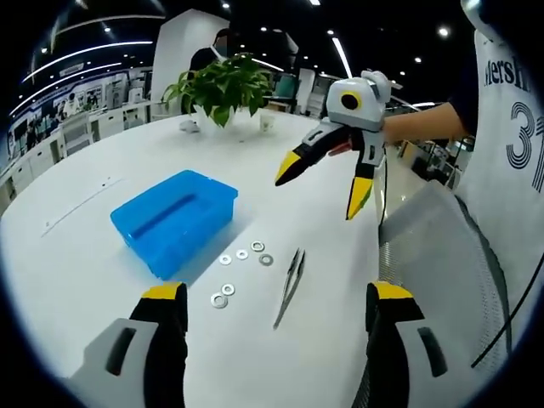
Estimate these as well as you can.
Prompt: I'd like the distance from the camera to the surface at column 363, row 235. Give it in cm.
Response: Maybe 30.6 centimetres.

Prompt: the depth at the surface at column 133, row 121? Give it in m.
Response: It's 2.441 metres away.

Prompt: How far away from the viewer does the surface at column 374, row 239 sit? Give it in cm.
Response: It's about 30.1 centimetres away.

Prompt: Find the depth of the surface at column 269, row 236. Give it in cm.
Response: That's 27.0 centimetres.

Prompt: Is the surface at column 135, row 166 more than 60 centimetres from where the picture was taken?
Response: nope

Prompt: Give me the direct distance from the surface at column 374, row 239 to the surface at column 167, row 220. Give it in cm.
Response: Around 36.8 centimetres.

